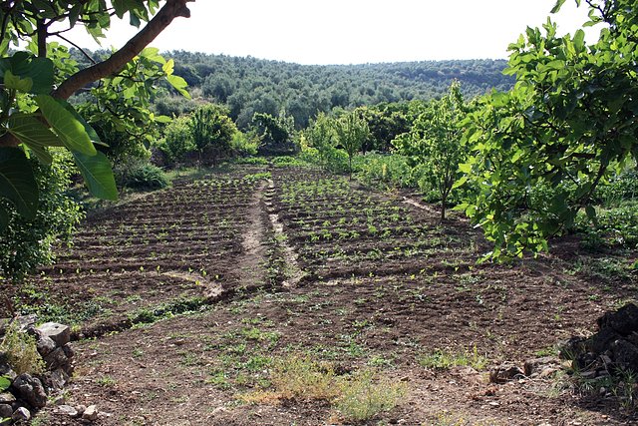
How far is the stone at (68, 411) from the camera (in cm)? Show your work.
Endpoints: (54, 410), (78, 415)
Actual span ≈ 23.2 cm
Span in the image = √((78 − 54)² + (415 − 410)²) = 25 px
Focal length ≈ 490 px
Depth = focal length × actual span / span in the image = 490 × 23.2 / 25 = 454.7 cm
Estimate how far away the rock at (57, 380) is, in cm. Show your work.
Endpoints: (45, 385), (69, 376)
Actual span ≈ 28.2 cm
Span in the image = √((69 − 45)² + (385 − 376)²) = 26 px
Depth = focal length × actual span / span in the image = 490 × 28.2 / 26 = 531.5 cm
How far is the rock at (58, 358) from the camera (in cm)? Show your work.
Endpoints: (45, 365), (71, 354)
Actual span ≈ 32.1 cm
Span in the image = √((71 − 45)² + (365 − 354)²) = 28 px
Depth = focal length × actual span / span in the image = 490 × 32.1 / 28 = 561.8 cm
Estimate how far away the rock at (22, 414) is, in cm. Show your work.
Endpoints: (11, 416), (31, 416)
Actual span ≈ 18.1 cm
Span in the image = 31 − 11 = 20 px
Depth = focal length × actual span / span in the image = 490 × 18.1 / 20 = 443.4 cm
